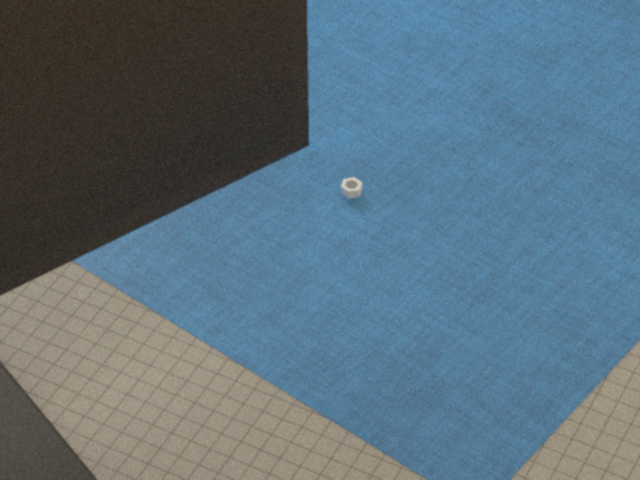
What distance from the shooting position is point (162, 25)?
2.315ft

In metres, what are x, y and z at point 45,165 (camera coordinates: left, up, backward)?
(0.107, 0.029, -0.711)

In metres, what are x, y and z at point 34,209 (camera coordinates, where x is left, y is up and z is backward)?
(0.113, 0.012, -0.721)

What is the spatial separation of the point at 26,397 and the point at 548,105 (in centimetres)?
33.3

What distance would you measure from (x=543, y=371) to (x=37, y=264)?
245 millimetres

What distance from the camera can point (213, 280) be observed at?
0.884m

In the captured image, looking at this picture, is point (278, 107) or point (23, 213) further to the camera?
point (278, 107)

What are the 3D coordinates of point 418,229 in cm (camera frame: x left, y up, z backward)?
(-4.9, 0.5, -90.9)

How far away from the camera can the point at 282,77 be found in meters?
0.766

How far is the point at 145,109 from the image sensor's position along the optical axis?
2.384 ft

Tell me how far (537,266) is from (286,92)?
0.184m

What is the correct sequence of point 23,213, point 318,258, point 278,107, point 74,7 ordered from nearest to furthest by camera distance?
point 74,7
point 23,213
point 278,107
point 318,258

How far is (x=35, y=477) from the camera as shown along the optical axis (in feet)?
2.576

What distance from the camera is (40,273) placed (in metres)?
0.745

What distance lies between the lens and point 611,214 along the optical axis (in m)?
0.916

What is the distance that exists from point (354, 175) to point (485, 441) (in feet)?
0.611

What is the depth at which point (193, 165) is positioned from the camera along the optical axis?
76.4 cm

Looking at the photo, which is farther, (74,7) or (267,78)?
(267,78)

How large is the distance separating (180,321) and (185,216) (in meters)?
0.073

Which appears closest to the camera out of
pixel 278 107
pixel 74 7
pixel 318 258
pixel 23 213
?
pixel 74 7

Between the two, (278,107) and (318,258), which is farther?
(318,258)

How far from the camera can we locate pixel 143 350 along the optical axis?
0.852 m

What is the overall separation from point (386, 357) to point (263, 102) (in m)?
0.149
